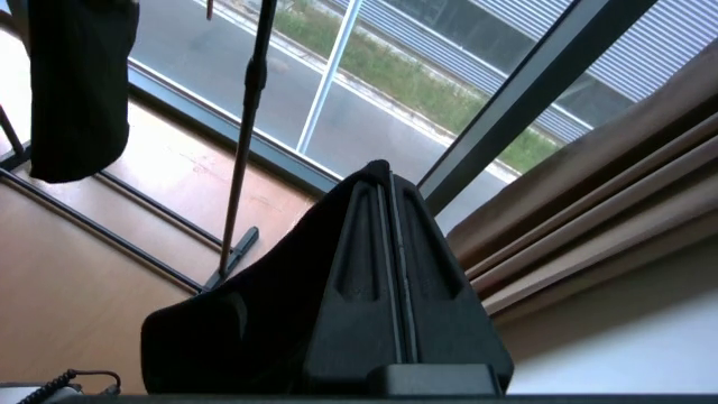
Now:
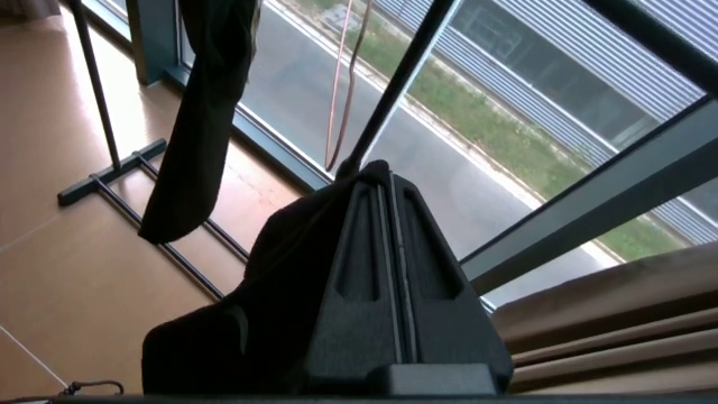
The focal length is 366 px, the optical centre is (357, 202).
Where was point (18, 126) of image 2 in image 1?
out of view
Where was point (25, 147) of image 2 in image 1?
out of view
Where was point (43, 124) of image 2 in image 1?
out of view
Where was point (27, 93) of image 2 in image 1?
out of view
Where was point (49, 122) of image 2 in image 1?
out of view
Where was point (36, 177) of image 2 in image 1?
out of view
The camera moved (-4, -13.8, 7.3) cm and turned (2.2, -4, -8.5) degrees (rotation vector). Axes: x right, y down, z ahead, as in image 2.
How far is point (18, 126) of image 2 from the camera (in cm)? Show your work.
Match in image 1: out of view, so can't triangulate
Estimated depth ≈ 125.7 cm
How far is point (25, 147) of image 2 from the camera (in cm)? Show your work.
Match in image 1: out of view, so can't triangulate
Estimated depth ≈ 122.2 cm
